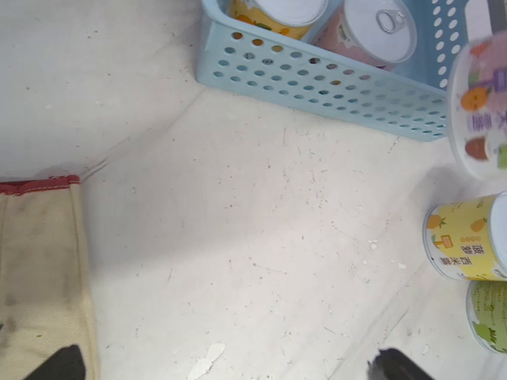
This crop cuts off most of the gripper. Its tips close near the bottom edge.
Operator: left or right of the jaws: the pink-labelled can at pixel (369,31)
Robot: right
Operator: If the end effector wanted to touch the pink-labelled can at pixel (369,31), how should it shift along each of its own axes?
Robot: 116 mm to the right / 88 mm up / 223 mm forward
